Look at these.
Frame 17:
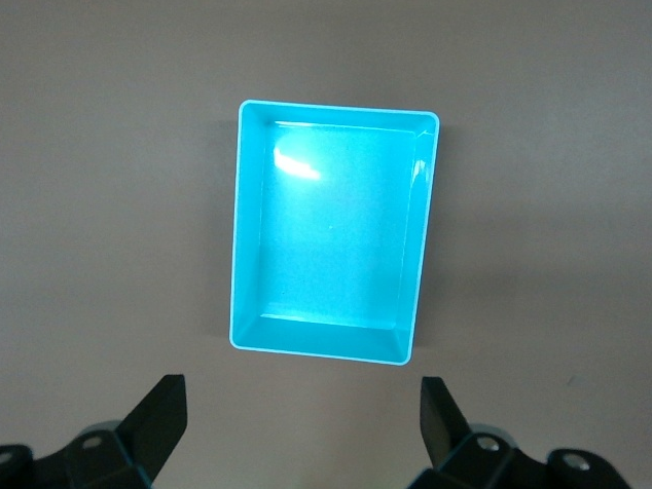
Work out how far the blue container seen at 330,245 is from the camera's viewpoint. approx. 60.6 centimetres
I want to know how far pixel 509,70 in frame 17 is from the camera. approx. 55.2 centimetres
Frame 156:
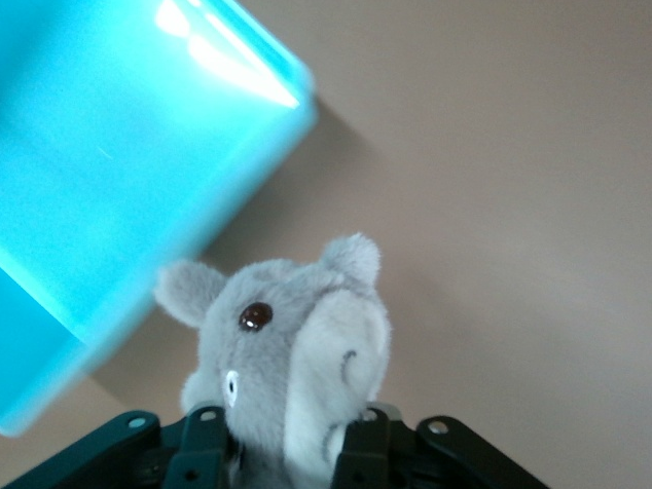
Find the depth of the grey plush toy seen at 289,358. approx. 11.2 centimetres
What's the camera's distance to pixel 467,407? approx. 33.8 centimetres
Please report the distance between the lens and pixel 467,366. approx. 33.3 centimetres
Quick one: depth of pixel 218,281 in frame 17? approx. 62.8 centimetres
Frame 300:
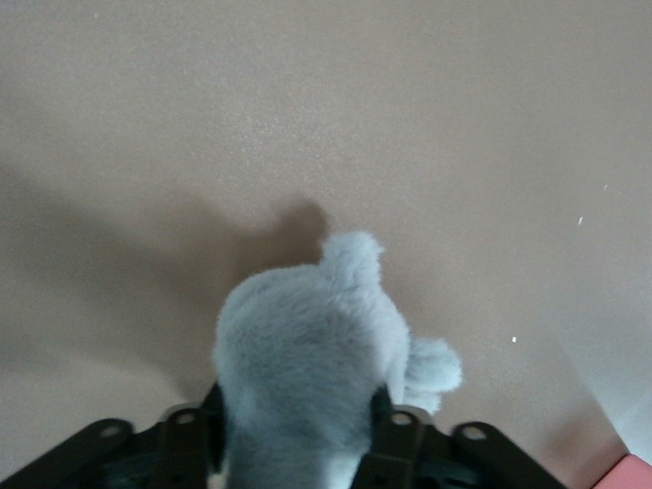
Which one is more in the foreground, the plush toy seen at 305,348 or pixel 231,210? the plush toy seen at 305,348
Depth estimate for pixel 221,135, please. approx. 14.1 centimetres
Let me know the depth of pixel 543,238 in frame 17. approx. 58.4 centimetres
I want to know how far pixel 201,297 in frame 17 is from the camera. approx. 63.4 centimetres
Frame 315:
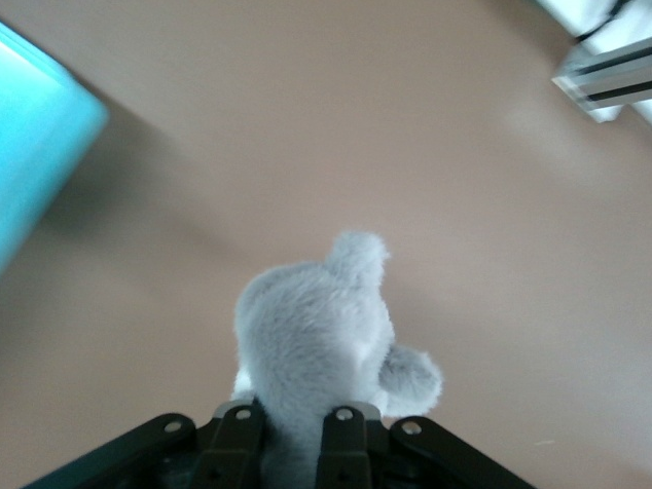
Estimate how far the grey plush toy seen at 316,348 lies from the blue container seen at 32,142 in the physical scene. approx. 32.6 centimetres
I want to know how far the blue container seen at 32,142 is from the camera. approx. 32.4 centimetres
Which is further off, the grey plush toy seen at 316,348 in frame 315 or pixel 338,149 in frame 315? pixel 338,149 in frame 315
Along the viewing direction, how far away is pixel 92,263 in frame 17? approx. 63.7 centimetres
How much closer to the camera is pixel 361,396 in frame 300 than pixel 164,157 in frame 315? 22.7 centimetres
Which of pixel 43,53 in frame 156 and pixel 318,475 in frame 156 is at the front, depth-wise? pixel 318,475 in frame 156
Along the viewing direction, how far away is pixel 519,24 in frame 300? approx. 17.3 centimetres
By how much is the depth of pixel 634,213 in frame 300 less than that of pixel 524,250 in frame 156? 5.2 centimetres
